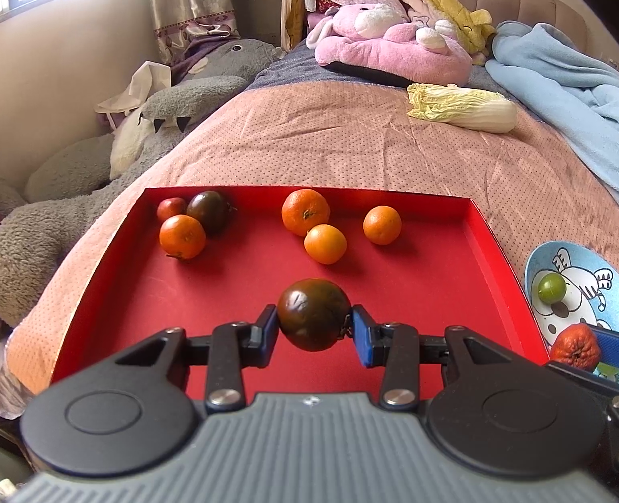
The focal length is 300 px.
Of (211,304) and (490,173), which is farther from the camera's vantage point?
(490,173)

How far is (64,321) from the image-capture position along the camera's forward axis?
7.65 inches

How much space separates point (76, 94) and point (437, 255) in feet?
4.308

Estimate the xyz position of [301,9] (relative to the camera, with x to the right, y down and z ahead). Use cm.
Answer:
(-3.7, -104.7, 98.1)

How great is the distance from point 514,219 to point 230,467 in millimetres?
370

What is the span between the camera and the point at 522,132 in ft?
1.442

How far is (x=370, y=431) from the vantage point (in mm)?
52

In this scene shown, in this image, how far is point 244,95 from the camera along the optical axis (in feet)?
1.757

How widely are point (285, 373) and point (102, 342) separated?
0.140 m

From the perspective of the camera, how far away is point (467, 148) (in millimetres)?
392

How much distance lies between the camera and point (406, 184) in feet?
1.073

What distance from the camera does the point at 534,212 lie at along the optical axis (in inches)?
11.85

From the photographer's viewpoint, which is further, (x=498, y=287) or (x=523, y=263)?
(x=523, y=263)

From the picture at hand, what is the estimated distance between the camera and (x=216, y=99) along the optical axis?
0.760 metres

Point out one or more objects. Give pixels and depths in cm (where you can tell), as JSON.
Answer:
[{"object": "red tray", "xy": [429, 297], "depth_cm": 22.7}, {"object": "napa cabbage", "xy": [465, 108], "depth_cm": 41.5}, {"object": "blue blanket", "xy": [569, 84]}, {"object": "small red fruit", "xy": [171, 208], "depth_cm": 24.8}, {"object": "dark green-brown tomato", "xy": [314, 309], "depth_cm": 13.0}, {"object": "pink dotted bedspread", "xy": [348, 144], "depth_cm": 38.1}]

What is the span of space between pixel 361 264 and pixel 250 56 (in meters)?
1.186

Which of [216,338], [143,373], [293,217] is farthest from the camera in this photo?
[293,217]

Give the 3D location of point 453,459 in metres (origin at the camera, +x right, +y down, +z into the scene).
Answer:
(0.027, 0.040, 0.042)
